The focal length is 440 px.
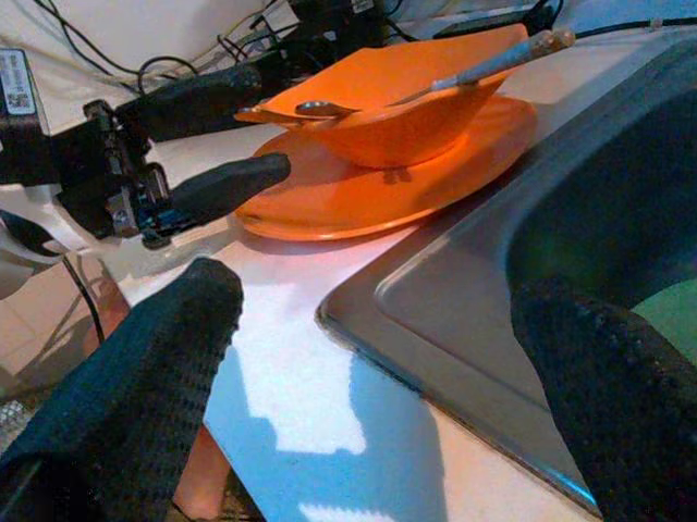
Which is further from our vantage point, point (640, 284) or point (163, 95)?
point (640, 284)

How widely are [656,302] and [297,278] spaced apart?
0.981ft

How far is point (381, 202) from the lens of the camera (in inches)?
11.09

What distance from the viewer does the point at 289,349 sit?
0.671ft

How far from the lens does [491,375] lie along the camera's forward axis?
15.9 cm

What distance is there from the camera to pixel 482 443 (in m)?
0.14

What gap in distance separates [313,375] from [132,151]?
0.17 m

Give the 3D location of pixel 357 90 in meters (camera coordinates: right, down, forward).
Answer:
(0.009, -0.143, 0.376)

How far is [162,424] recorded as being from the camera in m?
0.07

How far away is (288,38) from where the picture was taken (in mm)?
659

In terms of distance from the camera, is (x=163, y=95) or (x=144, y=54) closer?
(x=163, y=95)

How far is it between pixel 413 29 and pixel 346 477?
0.65m

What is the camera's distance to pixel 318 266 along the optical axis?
25.1cm

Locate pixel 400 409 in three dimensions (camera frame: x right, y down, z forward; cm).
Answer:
(2.0, 5.6, 16.1)

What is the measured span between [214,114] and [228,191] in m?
0.05

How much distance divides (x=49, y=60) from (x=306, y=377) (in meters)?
0.70

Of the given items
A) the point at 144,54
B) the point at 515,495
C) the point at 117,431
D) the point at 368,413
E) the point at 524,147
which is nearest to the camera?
the point at 117,431

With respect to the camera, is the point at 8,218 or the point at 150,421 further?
the point at 8,218

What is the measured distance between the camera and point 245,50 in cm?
76.0

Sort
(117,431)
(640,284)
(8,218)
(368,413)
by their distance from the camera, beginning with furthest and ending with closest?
1. (640,284)
2. (8,218)
3. (368,413)
4. (117,431)

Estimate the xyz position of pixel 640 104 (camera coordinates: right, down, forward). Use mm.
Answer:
(213, -110, 313)

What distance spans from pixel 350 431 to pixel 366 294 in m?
0.07

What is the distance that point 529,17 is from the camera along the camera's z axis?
1.564 feet
